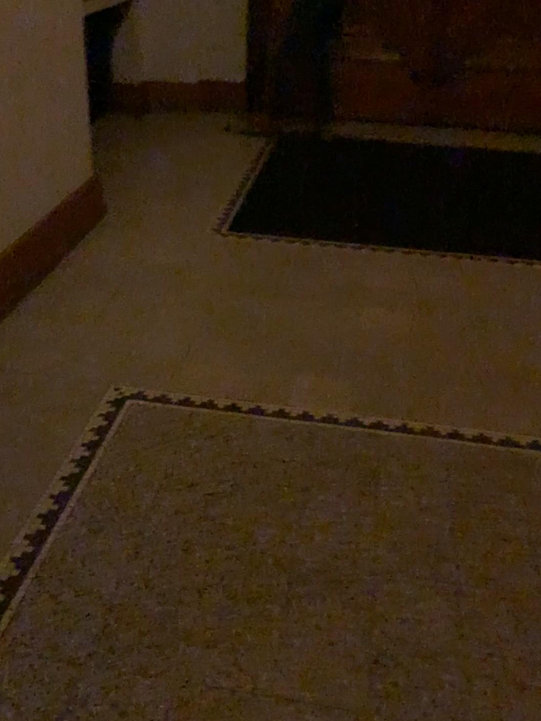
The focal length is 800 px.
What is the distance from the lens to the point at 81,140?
3.79 metres

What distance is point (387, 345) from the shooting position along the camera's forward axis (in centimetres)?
302

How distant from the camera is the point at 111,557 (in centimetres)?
198

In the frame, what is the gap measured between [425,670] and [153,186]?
11.0 feet

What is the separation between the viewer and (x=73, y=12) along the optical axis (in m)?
3.54

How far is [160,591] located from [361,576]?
49 cm

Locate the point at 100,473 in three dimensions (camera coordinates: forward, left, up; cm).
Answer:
(226, 48, -32)

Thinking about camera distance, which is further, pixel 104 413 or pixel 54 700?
pixel 104 413

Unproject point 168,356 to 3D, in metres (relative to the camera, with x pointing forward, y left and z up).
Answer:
(2.85, 0.37, 0.01)

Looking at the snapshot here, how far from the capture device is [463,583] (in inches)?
77.4

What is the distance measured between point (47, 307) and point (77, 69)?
4.13 ft

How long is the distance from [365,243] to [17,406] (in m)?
2.01

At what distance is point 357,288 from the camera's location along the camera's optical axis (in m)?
3.46

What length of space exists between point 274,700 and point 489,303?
2.18 m

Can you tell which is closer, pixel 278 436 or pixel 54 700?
pixel 54 700

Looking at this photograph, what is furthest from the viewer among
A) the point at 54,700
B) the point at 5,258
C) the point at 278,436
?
the point at 5,258

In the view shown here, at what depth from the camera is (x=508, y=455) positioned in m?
2.44

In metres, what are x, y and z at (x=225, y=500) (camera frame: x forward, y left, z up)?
(2.19, 0.12, -0.38)

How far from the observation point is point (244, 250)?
12.3ft

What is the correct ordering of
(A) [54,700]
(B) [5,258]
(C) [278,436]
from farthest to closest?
(B) [5,258] > (C) [278,436] > (A) [54,700]

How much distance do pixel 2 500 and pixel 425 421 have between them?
131 cm

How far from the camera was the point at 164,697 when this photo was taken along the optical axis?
5.37 feet
